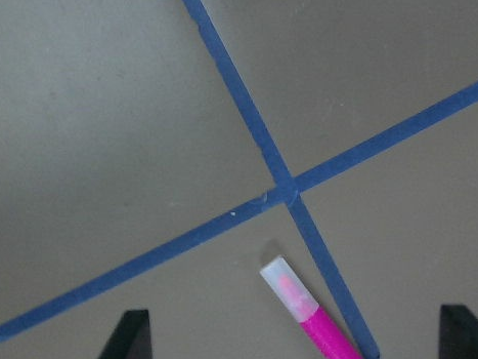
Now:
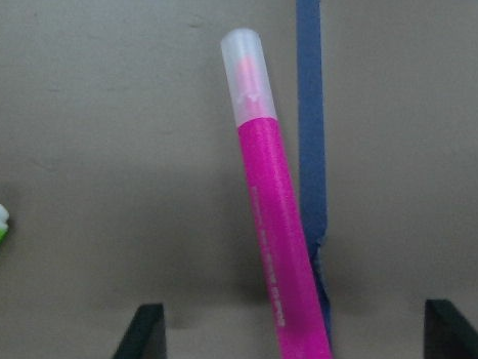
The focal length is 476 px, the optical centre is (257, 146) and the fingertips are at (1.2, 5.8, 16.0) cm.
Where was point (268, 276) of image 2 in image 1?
out of view
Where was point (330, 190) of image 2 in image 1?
[371, 327]
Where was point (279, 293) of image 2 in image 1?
out of view
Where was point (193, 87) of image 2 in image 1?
[258, 306]
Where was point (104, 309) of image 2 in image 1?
out of view
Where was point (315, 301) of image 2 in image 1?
out of view
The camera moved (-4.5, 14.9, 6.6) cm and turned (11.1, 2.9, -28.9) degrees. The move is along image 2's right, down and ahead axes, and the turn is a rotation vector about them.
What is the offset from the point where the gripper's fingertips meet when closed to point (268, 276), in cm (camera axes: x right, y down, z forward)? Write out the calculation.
Same point in image 1: out of view, so can't triangulate
Depth ~ 16.0 cm
Right of the camera = (x - centre x) * depth / focal length = (268 - 257) * 16.0 / 476 = 0.4 cm
Down from the camera = (y - centre y) * depth / focal length = (276 - 146) * 16.0 / 476 = 4.4 cm
From the fingertips = (right, down, depth) - fingertips = (0.4, 4.4, 16.0) - (1.2, 5.8, 16.0) = (-0.8, -1.4, 0.0) cm
Between the fingers? maybe
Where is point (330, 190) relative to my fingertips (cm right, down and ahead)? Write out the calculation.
Same point in image 1: (371, 327)
Lens distortion: small
Without the rotation = (371, 327) rotated by (-11.1, -2.9, 28.9) degrees = (222, 469)
Disparity in y = 469 - 190 = 279 px
Pixels from centre = 469 - 146 = 323 px
Depth = (focal length * move down - pixels from centre * move ahead) / disparity = (476 * 14.9 - 323 * 6.6) / 279 = (7092.4 - 2131.8) / 279 = 4960.6 / 279 = 17.8 cm
Right of the camera = (x - centre x) * depth / focal length = (330 - 257) * 17.8 / 476 = 2.7 cm
Down from the camera = (y - centre y) * depth / focal length = (190 - 146) * 17.8 / 476 = 1.6 cm
From the fingertips = (right, down, depth) - fingertips = (2.7, 1.6, 17.8) - (1.2, 5.8, 16.0) = (1.5, -4.2, 1.8) cm
Between the fingers? no
